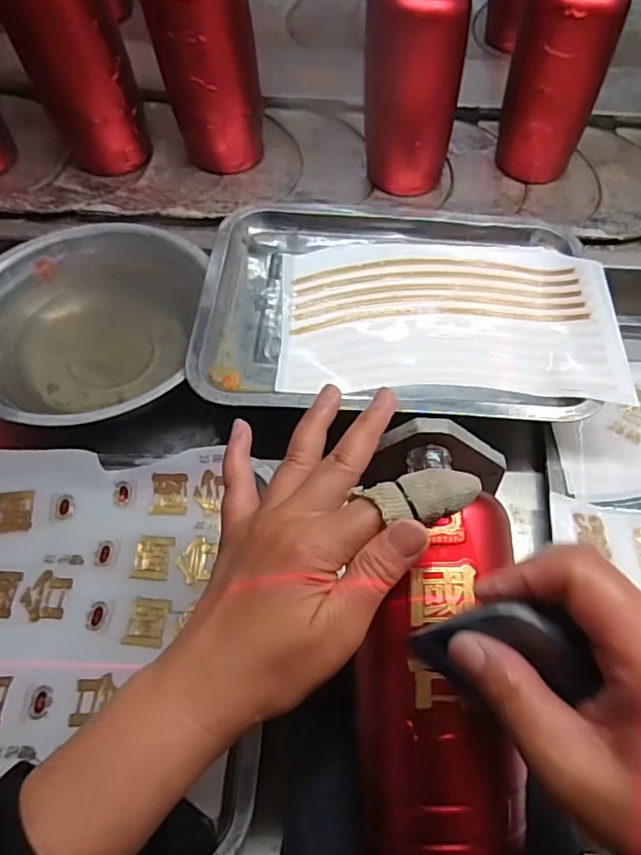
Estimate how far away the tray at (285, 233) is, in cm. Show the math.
Endpoints: (186, 377), (604, 399)
Actual span: about 33.2 cm
Span in pixels = sqrt((604 - 186)^2 + (399 - 377)^2) = 419 px
Focal length: about 560 px
Distance = focal length * actual span / span in pixels = 560 * 33.2 / 419 = 44.4 cm
